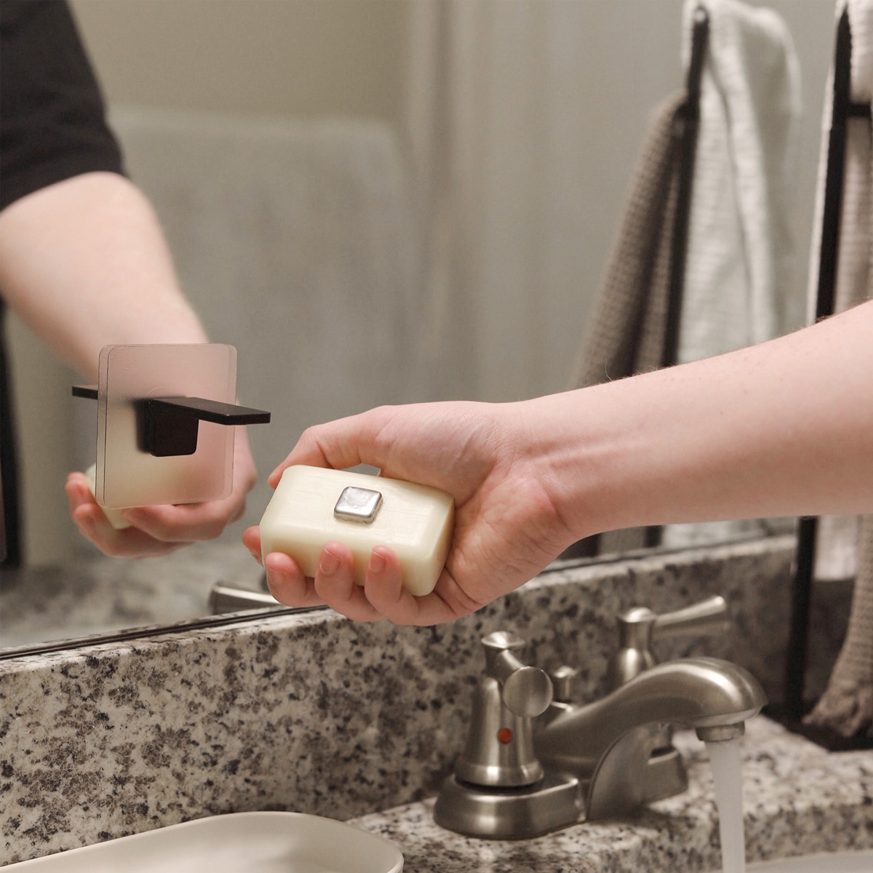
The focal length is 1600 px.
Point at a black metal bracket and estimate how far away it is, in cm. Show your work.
Location: (179, 420)
Endpoints: (73, 393), (268, 423)
Size in the image = sqrt((268 - 73)^2 + (423 - 393)^2) = 197 px
Actual size: about 8.3 cm
Depth = focal length * actual size / size in the image = 1600 * 8.3 / 197 = 67.4 cm
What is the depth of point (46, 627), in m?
0.688
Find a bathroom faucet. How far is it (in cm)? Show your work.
Location: (580, 740)
Endpoints: (441, 787), (756, 682)
Size in the image = sqrt((756 - 441)^2 + (787 - 682)^2) = 332 px
Actual size: about 15.3 cm
Depth = focal length * actual size / size in the image = 1600 * 15.3 / 332 = 73.7 cm
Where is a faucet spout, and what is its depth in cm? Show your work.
Location: (646, 706)
Endpoints: (536, 746), (754, 678)
Size in the image = sqrt((754 - 536)^2 + (746 - 678)^2) = 228 px
Actual size: about 10.4 cm
Depth = focal length * actual size / size in the image = 1600 * 10.4 / 228 = 73.0 cm
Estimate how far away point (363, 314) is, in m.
0.757
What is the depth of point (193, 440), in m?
0.684
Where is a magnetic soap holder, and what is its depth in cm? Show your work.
Location: (165, 423)
Endpoints: (134, 505), (196, 345)
Size in the image = sqrt((196 - 134)^2 + (505 - 345)^2) = 172 px
Actual size: about 7.3 cm
Depth = focal length * actual size / size in the image = 1600 * 7.3 / 172 = 67.9 cm
